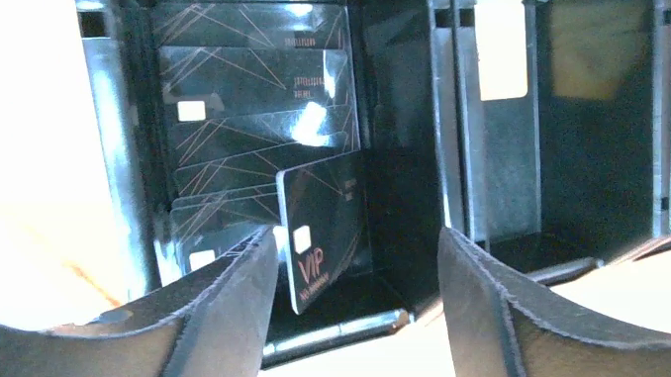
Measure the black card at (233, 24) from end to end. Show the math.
Physical span ≈ 8.9 cm
Opposite edges: (152, 24), (346, 26)
Apparent span = sqrt((346 - 152)^2 + (26 - 24)^2) = 194 px
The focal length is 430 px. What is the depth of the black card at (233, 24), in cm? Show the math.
Distance from the camera = focal length * physical span / apparent span = 430 * 8.9 / 194 = 19.7 cm
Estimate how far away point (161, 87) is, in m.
0.185
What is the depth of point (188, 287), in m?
0.090
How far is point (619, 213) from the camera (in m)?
0.228
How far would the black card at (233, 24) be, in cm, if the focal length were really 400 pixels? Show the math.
Distance from the camera = focal length * physical span / apparent span = 400 * 8.9 / 194 = 18.4 cm
